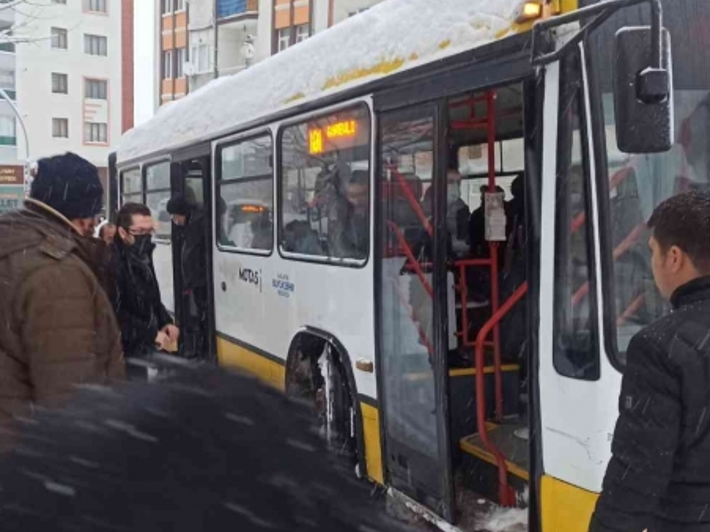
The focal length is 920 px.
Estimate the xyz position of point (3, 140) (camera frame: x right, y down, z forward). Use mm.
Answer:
(-19007, -6793, 48509)

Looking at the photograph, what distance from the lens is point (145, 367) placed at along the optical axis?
114cm

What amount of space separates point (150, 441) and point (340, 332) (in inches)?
184

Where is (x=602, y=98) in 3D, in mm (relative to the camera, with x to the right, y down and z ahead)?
(939, -640, 3605)

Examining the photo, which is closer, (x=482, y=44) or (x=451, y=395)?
(x=482, y=44)

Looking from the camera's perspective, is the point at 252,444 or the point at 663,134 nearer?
the point at 252,444

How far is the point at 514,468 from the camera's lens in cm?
476

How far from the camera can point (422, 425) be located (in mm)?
4896

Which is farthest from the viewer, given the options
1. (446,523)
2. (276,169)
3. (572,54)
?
(276,169)

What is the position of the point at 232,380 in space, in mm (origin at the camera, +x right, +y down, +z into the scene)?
(-147, 137, 1094)

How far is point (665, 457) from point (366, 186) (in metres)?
3.32

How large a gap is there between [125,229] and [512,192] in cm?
265

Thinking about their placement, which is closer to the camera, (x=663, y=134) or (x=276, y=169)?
(x=663, y=134)

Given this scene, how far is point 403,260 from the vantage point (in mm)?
5095

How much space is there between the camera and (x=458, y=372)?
17.5ft

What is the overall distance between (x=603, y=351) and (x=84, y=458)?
113 inches

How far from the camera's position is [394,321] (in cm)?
516

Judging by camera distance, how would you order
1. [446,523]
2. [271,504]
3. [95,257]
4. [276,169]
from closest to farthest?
[271,504]
[95,257]
[446,523]
[276,169]

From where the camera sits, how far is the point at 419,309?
4.95 m

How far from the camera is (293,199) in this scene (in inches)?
255

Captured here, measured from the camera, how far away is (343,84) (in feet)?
18.5

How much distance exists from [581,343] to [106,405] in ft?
9.53

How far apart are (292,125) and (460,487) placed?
2.78 metres
